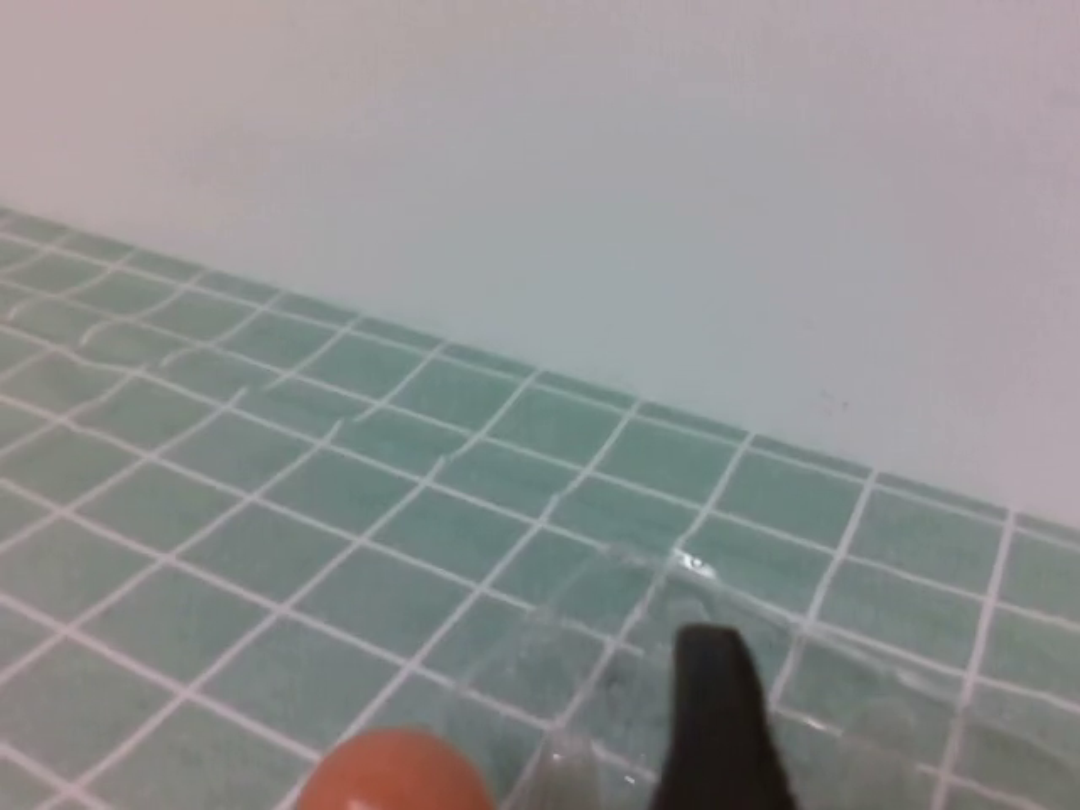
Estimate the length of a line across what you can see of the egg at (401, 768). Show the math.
Real span ≈ 3.4 cm
Edge pixels: (316, 768), (476, 768)
Span in the image = 476 - 316 = 160 px
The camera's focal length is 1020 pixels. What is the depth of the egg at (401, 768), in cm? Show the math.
Distance = focal length · real span / span in the image = 1020 · 3.4 / 160 = 21.7 cm
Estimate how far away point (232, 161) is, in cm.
45.2
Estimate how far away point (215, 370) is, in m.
0.43
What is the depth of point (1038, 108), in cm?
29.2
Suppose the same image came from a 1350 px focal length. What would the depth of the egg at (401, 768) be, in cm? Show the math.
Distance = focal length · real span / span in the image = 1350 · 3.4 / 160 = 28.7 cm
